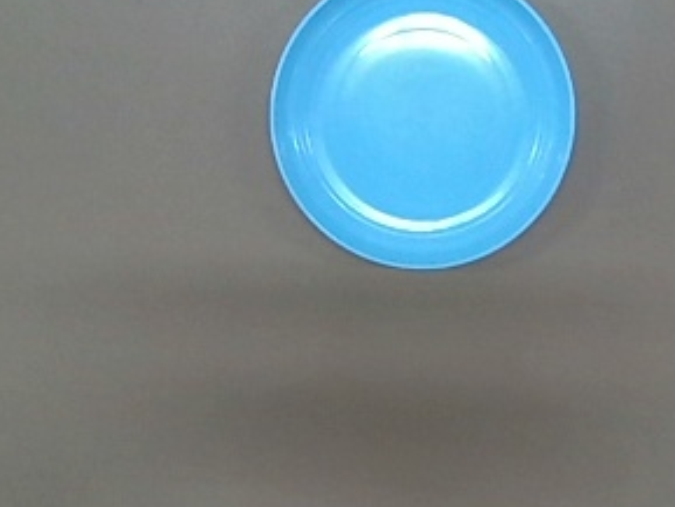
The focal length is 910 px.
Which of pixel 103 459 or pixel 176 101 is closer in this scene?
pixel 176 101

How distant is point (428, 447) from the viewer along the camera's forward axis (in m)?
0.652

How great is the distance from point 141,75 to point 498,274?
277 millimetres

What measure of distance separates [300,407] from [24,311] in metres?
0.206

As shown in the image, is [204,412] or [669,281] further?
[204,412]

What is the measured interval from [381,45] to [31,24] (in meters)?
0.234

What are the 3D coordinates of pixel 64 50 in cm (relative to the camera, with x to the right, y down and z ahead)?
(-18.1, -13.6, 61.5)

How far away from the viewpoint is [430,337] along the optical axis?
636 mm

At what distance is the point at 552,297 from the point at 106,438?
336 mm

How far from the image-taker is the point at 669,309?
0.619 metres

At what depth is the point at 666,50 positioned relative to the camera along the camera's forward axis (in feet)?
1.915

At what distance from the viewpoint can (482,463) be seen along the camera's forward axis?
65.1 cm

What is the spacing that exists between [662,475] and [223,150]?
38.9 cm

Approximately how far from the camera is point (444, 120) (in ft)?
1.966

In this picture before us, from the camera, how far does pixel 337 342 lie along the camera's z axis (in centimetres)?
64.2

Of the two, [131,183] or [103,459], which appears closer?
[131,183]

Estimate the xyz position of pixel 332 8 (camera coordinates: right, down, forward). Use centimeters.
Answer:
(-0.2, -15.7, 58.0)

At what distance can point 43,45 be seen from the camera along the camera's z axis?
2.018 ft

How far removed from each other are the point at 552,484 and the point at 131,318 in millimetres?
324

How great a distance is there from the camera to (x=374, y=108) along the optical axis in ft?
1.972

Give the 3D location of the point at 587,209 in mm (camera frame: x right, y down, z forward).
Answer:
(172, -30, 609)
